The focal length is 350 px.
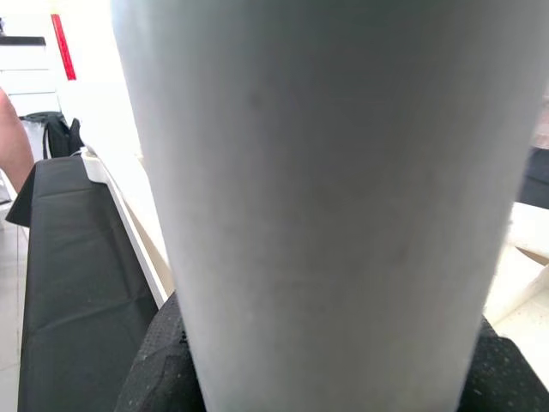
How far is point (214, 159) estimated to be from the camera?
0.149ft

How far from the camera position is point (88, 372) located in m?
0.214

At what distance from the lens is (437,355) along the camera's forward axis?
5.7 centimetres

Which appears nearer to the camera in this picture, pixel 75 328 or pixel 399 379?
pixel 399 379

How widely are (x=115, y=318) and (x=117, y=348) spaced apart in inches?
1.04

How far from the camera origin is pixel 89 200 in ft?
1.313

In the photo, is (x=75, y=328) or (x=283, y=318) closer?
(x=283, y=318)

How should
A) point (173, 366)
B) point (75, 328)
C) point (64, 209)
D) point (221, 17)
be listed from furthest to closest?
point (64, 209), point (75, 328), point (173, 366), point (221, 17)

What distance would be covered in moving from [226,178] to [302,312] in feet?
0.074

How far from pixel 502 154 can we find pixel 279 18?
0.106ft

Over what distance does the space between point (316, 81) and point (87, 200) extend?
0.424 meters

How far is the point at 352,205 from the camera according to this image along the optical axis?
4.4 centimetres

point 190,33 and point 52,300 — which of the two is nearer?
point 190,33

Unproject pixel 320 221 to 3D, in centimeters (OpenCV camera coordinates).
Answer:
(0.6, 0.2, 4.5)

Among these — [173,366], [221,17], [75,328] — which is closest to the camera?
[221,17]

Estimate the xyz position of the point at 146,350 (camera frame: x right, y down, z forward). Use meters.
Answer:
(-0.024, 0.028, 0.066)

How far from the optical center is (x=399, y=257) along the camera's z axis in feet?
0.154

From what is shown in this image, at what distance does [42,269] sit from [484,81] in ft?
1.147

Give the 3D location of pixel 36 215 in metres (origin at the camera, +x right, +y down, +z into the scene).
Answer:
(-0.262, 0.014, 0.382)

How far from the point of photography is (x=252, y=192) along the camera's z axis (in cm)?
4.5

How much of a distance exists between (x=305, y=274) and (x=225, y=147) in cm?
2.1

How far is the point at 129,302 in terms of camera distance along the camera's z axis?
259 mm

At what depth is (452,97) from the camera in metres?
0.039
